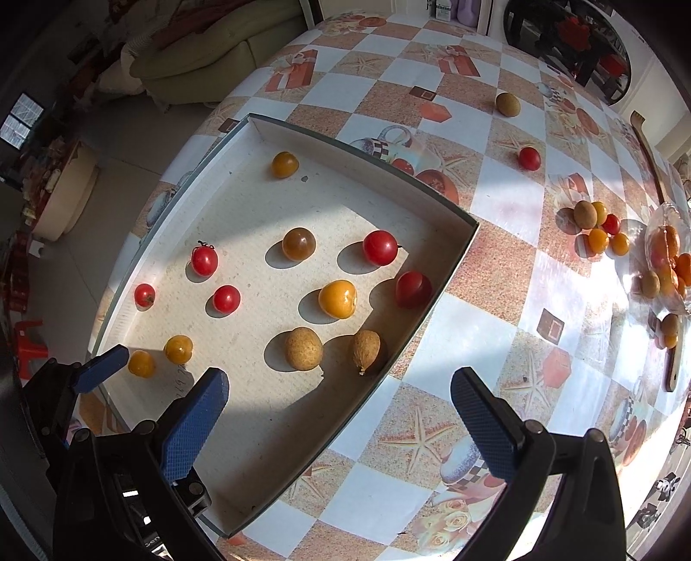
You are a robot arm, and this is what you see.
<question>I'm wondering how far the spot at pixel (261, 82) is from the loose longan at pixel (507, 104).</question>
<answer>About 28.0 cm apart.</answer>
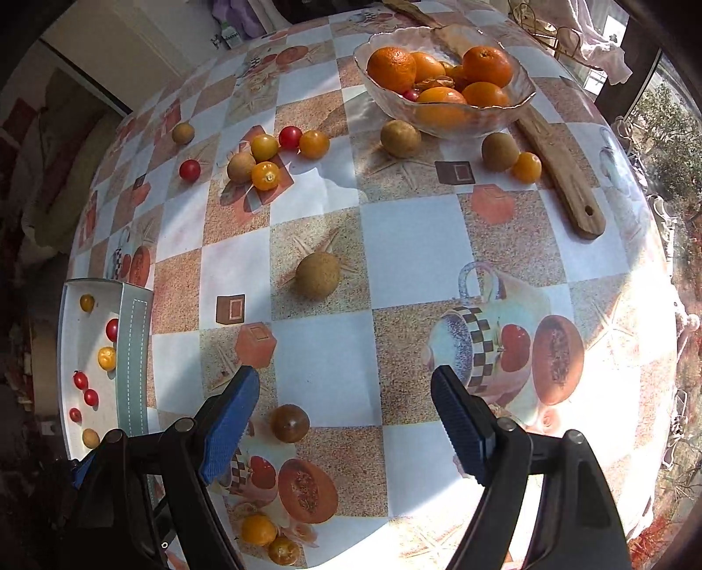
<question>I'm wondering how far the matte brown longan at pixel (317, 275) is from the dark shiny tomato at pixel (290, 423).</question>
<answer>About 8.1 cm apart.</answer>
